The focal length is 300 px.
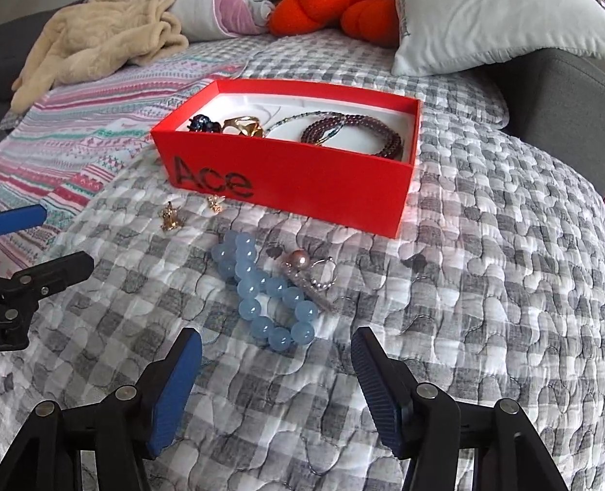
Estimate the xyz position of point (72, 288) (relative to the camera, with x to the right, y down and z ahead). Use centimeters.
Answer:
(-16.4, 3.0, 16.4)

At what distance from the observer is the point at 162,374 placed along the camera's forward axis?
0.256 feet

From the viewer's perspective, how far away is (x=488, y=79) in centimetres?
41.7

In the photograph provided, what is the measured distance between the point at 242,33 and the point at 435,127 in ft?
2.477

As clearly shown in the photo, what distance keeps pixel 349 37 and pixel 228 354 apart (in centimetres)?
74.7

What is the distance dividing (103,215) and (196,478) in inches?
8.48

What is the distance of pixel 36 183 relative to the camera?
370 millimetres

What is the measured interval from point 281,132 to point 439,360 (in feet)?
0.596

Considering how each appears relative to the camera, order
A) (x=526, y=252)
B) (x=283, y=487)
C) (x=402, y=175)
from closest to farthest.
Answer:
(x=283, y=487)
(x=402, y=175)
(x=526, y=252)

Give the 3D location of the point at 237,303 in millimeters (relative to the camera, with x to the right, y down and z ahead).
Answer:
(-36, 32, 160)

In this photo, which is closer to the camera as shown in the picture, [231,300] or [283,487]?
[283,487]

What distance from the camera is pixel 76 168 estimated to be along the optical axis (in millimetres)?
369

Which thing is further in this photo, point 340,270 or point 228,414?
point 340,270

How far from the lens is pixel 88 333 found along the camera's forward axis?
0.144m

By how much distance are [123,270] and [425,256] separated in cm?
19.7

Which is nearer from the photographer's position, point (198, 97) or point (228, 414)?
point (228, 414)

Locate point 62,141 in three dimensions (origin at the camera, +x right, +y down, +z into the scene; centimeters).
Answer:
(-51.2, -23.6, 45.9)

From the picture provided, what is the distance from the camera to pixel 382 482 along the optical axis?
96 millimetres

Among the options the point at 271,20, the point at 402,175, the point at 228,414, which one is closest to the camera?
the point at 228,414

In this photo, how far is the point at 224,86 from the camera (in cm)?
23.8

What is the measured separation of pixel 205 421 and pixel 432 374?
0.112 m

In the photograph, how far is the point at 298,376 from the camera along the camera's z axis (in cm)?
13.3

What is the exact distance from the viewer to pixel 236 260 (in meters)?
0.166
